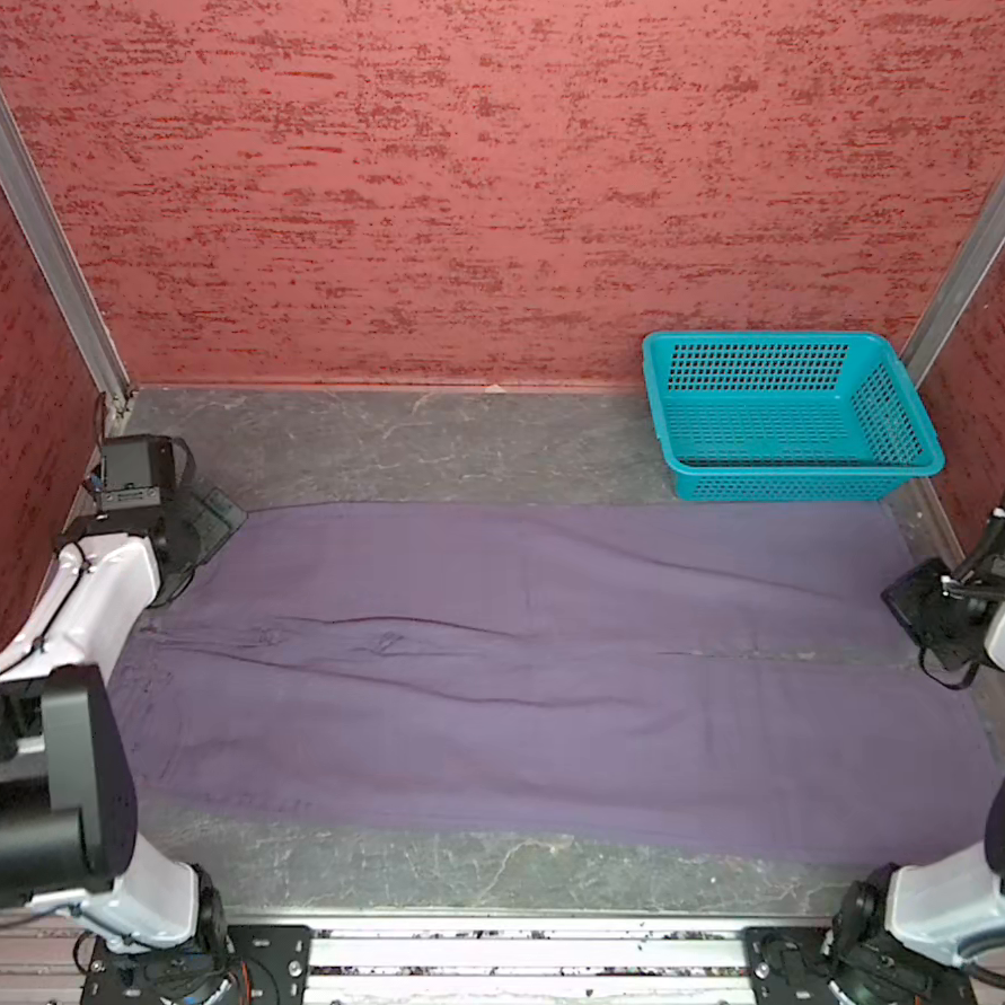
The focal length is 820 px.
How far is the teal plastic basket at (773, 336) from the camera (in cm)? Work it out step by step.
Edges: (644, 335), (902, 337)
Real span ≈ 37.1 cm
Apparent span = √((902 − 644)² + (337 − 335)²) = 258 px
Distance = focal length × real span ÷ apparent span = 820 × 37.1 ÷ 258 = 117.9 cm
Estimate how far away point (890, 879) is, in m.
0.676
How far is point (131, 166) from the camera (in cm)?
99.0
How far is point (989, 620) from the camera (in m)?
0.660
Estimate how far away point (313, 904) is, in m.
0.791
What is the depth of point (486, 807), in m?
0.847
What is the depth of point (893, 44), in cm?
87.5
